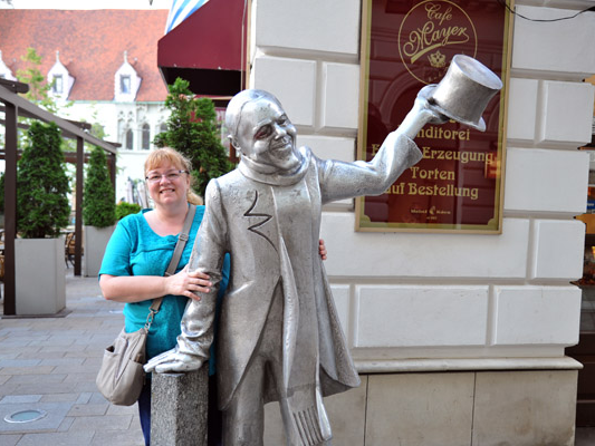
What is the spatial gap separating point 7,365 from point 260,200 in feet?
16.1

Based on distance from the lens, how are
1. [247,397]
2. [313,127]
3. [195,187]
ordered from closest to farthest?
1. [247,397]
2. [313,127]
3. [195,187]

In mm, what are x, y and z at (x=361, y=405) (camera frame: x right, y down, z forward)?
(431, 1238, 3324)

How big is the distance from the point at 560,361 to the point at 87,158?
14.3 meters

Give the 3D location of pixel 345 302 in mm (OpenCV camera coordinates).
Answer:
(321, 533, 3277)

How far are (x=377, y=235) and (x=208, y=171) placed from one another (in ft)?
7.74

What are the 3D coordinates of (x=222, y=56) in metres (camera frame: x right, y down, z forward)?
(-0.65, -1.46, 4.29)

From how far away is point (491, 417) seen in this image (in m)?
3.47

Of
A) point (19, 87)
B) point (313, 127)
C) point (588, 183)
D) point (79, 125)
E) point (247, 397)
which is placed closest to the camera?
point (247, 397)

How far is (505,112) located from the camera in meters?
3.37

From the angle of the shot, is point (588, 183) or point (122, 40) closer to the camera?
point (588, 183)

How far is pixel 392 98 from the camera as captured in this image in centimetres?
330

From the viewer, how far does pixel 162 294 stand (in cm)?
197

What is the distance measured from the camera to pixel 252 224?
1737 mm

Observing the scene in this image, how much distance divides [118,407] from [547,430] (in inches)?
135

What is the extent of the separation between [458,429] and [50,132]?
739 centimetres

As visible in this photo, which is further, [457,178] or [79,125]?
[79,125]

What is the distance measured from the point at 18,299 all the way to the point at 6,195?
163 cm

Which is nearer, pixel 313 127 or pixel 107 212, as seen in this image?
pixel 313 127

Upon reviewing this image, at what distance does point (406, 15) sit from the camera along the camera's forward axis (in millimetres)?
3290

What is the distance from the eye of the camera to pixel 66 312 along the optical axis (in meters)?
8.00

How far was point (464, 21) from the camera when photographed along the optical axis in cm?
336

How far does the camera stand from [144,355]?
199 cm
